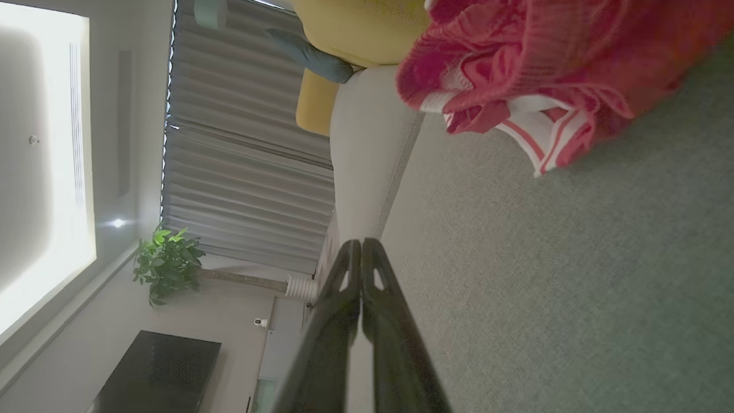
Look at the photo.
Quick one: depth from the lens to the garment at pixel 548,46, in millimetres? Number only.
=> 104
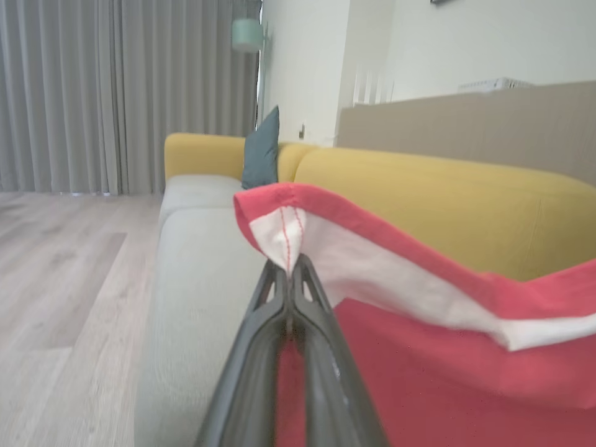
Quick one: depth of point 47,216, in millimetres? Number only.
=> 2197
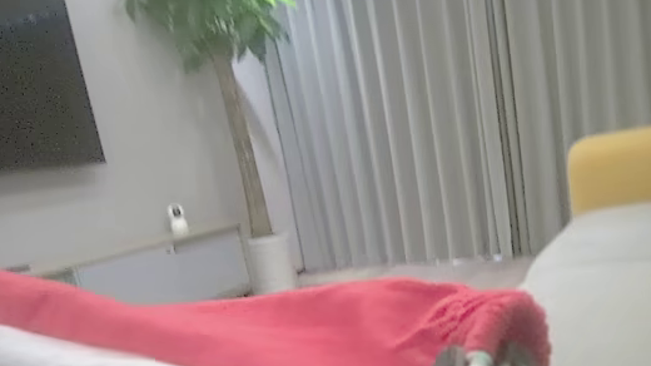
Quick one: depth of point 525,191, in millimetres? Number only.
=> 3762
